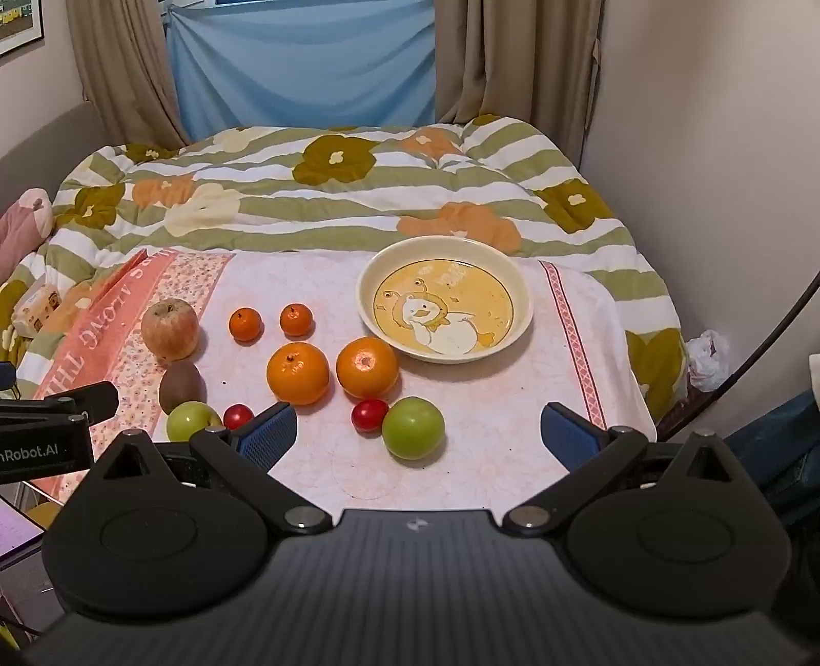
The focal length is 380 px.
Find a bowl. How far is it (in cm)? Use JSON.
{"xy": [442, 299], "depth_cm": 44.6}
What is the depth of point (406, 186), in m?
0.925
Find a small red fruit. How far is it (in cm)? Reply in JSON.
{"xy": [368, 415], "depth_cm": 32.2}
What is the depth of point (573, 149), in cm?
136.4
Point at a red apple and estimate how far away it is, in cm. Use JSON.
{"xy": [169, 327], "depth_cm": 34.1}
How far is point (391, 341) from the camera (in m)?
0.364
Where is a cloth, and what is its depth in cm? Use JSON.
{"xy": [519, 59], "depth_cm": 107.0}
